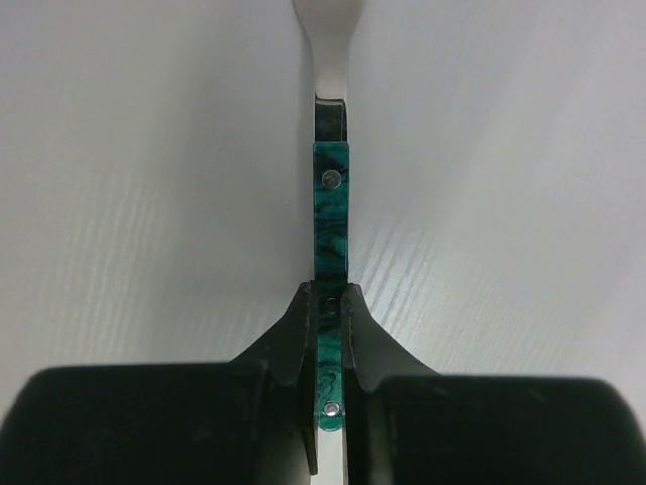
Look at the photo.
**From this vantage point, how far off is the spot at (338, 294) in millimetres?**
Around 129 mm.

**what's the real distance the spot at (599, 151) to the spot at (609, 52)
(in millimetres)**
Around 38 mm.

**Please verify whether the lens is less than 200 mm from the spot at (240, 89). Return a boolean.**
True

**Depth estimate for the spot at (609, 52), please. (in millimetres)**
Around 155 mm.

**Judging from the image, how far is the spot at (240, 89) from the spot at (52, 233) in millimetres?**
Around 83 mm.

